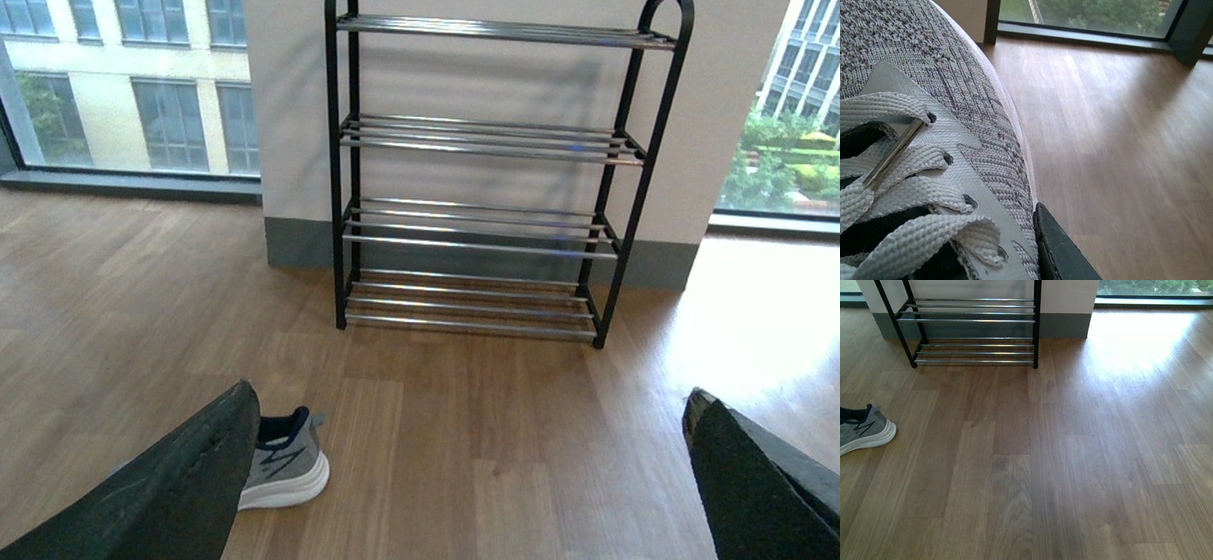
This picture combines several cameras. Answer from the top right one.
How far is the surface at (x=936, y=239) from where the picture was taken?
Options: 0.06 metres | 0.03 metres | 0.12 metres
Answer: 0.06 metres
Tell me the distance from the viewpoint to the surface at (x=928, y=149).
Options: 0.07 metres | 0.15 metres
Answer: 0.07 metres
Could you estimate how far the surface at (x=863, y=80) is from the camera?
Options: 0.09 metres | 0.05 metres
Answer: 0.09 metres
How much farther into the scene does the surface at (x=1037, y=125) lie than the surface at (x=930, y=147)?
Options: 1.63 metres | 2.97 metres | 5.41 metres | 0.90 metres
Answer: 0.90 metres
how far between the surface at (x=863, y=80) and the surface at (x=912, y=171)
[m]
Answer: 0.04 metres
Compute the depth of the surface at (x=912, y=171) in camera coordinates.
Options: 0.07 metres | 0.16 metres | 0.11 metres | 0.05 metres
Answer: 0.07 metres
Tell me the distance between the camera and the surface at (x=999, y=241). [m]
Answer: 0.07 metres
